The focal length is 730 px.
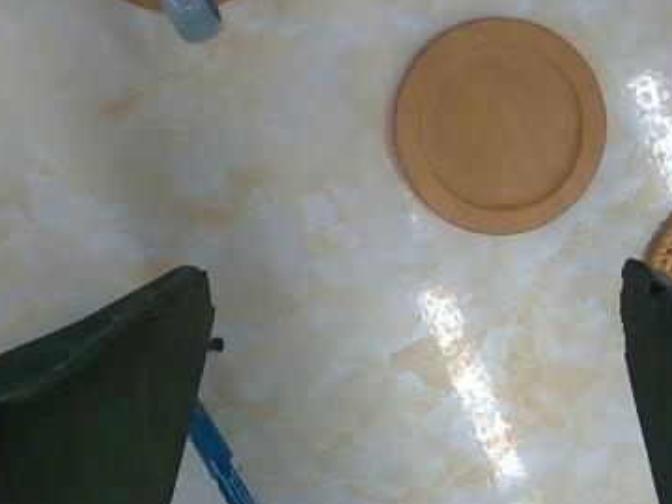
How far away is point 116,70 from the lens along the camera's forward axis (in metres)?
0.30

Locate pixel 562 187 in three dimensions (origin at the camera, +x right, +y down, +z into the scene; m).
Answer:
(0.095, -0.027, 0.297)

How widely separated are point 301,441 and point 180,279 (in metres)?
0.20

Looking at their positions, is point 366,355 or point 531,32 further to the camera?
point 366,355

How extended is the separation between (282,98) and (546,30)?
113 mm

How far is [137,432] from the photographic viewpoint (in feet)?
0.39

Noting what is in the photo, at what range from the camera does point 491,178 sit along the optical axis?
0.977 ft

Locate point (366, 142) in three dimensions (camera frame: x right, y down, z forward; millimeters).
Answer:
(13, -46, 304)

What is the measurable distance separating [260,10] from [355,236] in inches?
4.01

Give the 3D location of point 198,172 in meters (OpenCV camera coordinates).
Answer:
(-0.056, -0.033, 0.308)

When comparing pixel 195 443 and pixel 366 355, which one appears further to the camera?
pixel 366 355

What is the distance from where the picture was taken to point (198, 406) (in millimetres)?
306

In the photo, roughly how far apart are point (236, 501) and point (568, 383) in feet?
0.47

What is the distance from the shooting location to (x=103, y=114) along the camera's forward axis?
30.7 cm

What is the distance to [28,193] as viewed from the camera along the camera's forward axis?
0.31 meters

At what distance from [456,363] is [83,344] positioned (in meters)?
0.23

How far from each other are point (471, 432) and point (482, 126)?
0.430ft

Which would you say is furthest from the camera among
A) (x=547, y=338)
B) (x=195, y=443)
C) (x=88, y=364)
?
(x=547, y=338)

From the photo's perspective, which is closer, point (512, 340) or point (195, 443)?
point (195, 443)

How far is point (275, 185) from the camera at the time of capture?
1.008 ft

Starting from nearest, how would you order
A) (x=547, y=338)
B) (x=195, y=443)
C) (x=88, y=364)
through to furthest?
(x=88, y=364) → (x=195, y=443) → (x=547, y=338)

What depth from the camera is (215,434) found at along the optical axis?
307 mm

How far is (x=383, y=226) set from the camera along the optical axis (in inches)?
12.11
